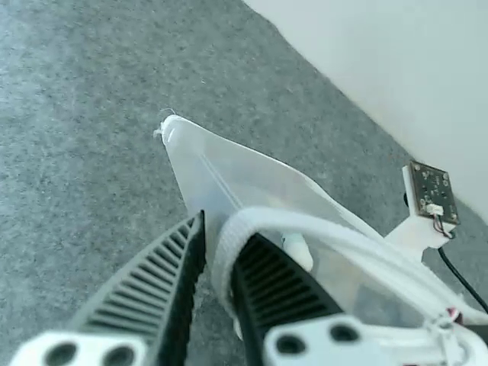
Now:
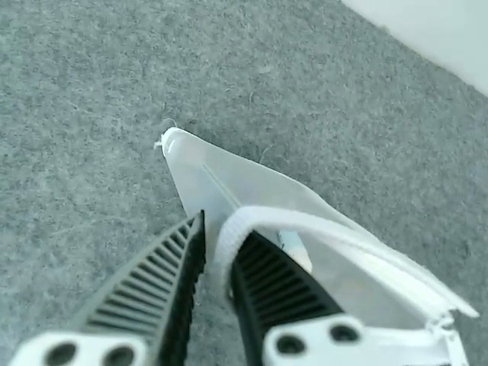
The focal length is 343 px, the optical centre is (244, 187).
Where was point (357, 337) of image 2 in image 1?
on the gripper
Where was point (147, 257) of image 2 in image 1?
on the gripper
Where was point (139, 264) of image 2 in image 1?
on the gripper
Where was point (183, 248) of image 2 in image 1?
on the gripper
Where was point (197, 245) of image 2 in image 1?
on the gripper
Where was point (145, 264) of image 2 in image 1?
on the gripper
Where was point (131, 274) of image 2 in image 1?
on the gripper
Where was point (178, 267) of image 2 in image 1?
on the gripper
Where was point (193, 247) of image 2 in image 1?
on the gripper
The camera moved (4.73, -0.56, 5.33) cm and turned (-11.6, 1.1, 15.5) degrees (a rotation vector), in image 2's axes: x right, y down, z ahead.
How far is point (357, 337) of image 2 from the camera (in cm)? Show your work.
In image 1: it moves with the camera, so can't triangulate
Depth ≈ 7.4 cm
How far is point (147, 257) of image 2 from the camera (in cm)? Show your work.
In image 1: it moves with the camera, so can't triangulate
Depth ≈ 10.4 cm
